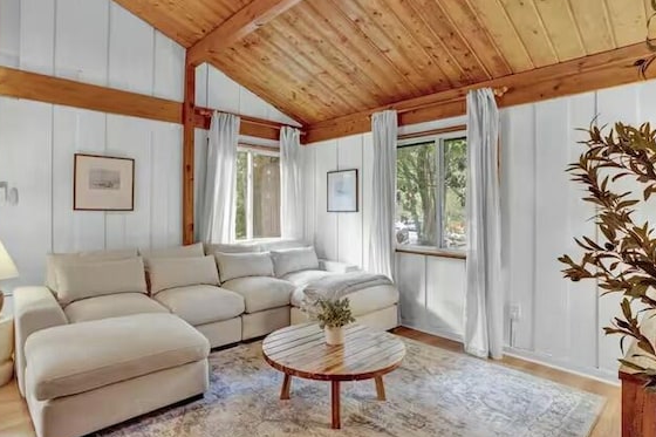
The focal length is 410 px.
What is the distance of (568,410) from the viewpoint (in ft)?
8.44

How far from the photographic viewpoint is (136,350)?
2.33 m

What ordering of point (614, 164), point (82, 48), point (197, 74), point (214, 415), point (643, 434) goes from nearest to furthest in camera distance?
point (614, 164), point (643, 434), point (214, 415), point (82, 48), point (197, 74)

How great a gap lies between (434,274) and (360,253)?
102 centimetres

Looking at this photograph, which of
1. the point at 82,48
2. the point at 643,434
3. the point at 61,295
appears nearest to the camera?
the point at 643,434

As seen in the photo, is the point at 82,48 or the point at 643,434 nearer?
the point at 643,434

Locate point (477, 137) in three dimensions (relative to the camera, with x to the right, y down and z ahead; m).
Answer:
(1.33, -0.72, 3.63)

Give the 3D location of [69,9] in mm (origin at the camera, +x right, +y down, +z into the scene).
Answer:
(-2352, -1894, 3744)

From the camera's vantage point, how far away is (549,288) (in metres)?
3.38

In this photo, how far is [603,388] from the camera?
2.93m

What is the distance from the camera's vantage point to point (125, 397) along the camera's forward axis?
230cm

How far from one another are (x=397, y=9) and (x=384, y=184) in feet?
5.74

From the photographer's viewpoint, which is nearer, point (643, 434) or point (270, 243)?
point (643, 434)

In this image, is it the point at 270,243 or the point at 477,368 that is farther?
the point at 270,243

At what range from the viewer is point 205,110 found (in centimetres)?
460

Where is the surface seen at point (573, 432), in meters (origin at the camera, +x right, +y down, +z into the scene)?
(1.42, 1.24, 2.31)

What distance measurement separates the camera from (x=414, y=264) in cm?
439

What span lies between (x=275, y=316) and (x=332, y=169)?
2121 millimetres

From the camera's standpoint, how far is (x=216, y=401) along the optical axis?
2.63m

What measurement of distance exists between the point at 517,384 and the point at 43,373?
3010 millimetres

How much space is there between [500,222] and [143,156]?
11.7ft

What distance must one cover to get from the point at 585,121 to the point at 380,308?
7.86ft

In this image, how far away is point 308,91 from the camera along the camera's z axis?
15.6 ft
